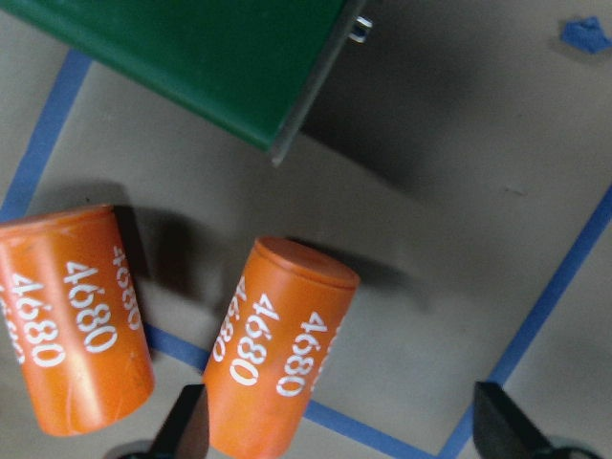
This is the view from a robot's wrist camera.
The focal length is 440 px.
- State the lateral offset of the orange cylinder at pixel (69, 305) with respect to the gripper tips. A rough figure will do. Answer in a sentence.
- Taken left-right from the claw, the orange cylinder at pixel (69, 305) is located 10 centimeters to the left.
